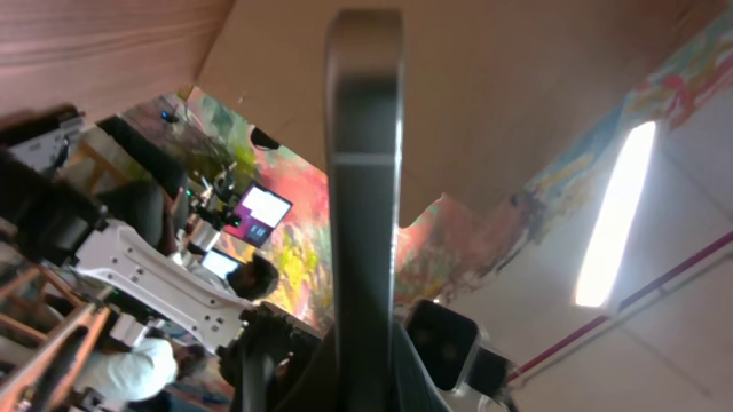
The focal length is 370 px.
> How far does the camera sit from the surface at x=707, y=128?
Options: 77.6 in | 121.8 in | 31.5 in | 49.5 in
77.6 in
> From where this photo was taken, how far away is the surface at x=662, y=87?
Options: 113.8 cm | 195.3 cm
195.3 cm
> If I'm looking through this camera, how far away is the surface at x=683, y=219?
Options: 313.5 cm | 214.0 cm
214.0 cm
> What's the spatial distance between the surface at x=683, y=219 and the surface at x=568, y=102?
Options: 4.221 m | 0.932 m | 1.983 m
1.983 m
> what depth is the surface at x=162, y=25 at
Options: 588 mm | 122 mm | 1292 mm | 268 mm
588 mm
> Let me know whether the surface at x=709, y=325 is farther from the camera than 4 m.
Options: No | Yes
No
